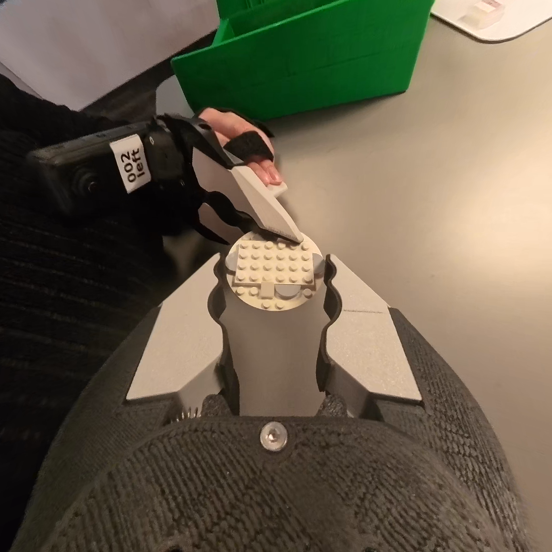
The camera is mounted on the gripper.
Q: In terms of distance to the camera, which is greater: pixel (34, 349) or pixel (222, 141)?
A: Pixel (222, 141).
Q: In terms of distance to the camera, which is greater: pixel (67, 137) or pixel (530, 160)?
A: Pixel (67, 137).
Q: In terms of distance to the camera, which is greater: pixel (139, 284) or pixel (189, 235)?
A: Pixel (189, 235).
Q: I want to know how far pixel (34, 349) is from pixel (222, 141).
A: Around 19.2 cm.
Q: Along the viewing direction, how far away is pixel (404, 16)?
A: Around 21.4 cm.
